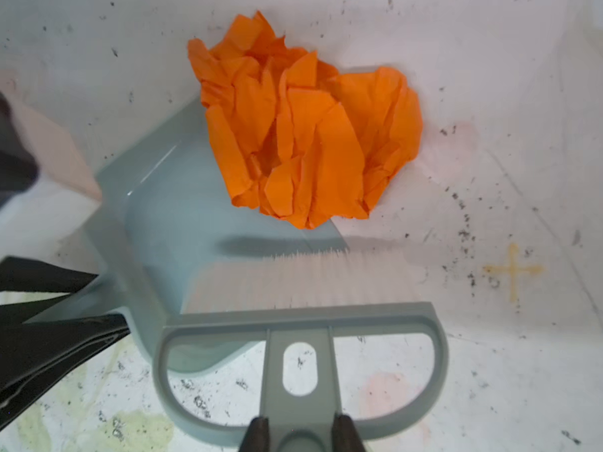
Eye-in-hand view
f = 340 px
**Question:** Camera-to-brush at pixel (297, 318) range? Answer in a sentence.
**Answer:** I'd say 0.127 meters.

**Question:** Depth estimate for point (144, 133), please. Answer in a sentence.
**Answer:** That's 0.207 meters.

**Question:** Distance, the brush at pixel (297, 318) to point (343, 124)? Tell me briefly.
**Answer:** 0.089 meters

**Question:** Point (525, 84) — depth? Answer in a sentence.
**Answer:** I'd estimate 0.170 meters.

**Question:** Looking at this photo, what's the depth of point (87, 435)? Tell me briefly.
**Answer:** Close to 0.194 meters.

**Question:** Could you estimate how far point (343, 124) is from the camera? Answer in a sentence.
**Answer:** It's about 0.163 meters away.

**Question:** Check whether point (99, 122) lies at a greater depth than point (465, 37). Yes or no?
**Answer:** Yes

